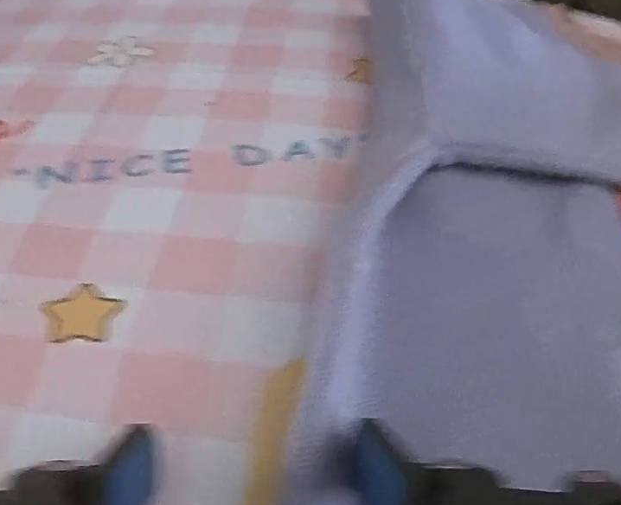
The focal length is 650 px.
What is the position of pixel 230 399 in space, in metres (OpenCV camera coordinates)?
(-0.022, 0.041, 0.176)

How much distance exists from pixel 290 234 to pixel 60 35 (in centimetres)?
21.5

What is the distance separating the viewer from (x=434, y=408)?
0.168 m

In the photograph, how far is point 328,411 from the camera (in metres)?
0.156

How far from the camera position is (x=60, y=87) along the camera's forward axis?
0.295 meters

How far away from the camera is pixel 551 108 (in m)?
0.279

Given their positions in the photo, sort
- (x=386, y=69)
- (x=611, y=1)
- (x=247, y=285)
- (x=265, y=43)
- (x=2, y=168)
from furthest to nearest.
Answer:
1. (x=611, y=1)
2. (x=265, y=43)
3. (x=386, y=69)
4. (x=2, y=168)
5. (x=247, y=285)

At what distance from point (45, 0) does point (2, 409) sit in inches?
12.41

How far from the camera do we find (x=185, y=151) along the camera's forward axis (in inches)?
10.20

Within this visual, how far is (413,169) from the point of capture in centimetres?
23.4

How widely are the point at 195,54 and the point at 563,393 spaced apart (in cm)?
24.5

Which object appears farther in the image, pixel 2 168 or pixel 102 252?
pixel 2 168

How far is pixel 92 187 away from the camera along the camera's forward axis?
0.789 feet

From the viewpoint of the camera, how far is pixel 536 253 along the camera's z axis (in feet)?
0.713

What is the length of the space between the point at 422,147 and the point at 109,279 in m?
0.125

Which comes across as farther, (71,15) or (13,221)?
(71,15)

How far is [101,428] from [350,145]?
158 millimetres

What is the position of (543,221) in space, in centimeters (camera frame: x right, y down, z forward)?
(8.7, -1.2, 23.1)

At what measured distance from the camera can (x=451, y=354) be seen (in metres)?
0.184

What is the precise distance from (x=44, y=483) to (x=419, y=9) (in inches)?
11.58

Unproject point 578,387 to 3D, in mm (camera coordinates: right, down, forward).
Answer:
(80, 39, 177)

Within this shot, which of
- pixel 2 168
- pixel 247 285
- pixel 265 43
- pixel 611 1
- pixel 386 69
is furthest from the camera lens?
pixel 611 1
